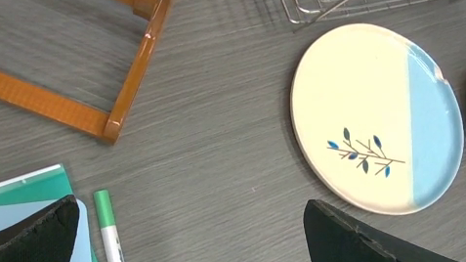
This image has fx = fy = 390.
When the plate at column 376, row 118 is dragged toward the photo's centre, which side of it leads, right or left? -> Left
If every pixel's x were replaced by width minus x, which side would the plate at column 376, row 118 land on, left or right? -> Left
